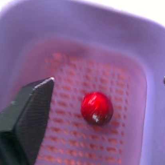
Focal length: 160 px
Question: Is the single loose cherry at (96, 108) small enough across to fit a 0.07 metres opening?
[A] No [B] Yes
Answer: B

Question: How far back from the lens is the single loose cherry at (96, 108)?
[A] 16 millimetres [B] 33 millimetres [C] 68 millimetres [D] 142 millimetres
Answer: D

